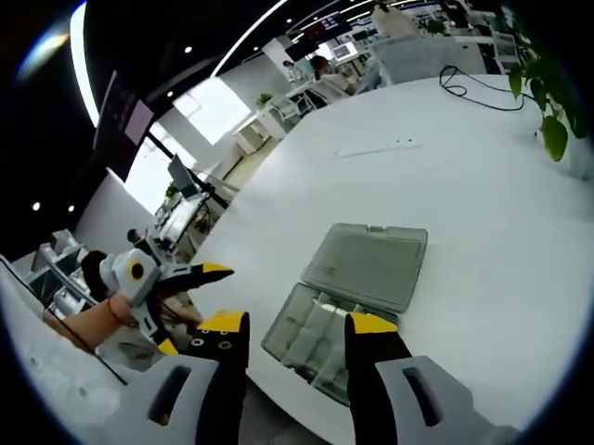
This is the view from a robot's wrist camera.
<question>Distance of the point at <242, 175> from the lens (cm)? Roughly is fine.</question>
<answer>About 389 cm from the camera.</answer>
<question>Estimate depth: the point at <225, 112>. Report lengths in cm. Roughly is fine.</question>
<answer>It's 451 cm away.</answer>
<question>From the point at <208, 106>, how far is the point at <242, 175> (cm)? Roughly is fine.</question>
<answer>My estimate is 257 cm.</answer>
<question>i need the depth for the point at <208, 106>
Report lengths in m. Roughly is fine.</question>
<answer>4.20 m.</answer>
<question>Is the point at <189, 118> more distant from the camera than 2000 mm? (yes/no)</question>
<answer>Yes</answer>
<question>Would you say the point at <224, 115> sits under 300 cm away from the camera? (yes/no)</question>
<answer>No</answer>
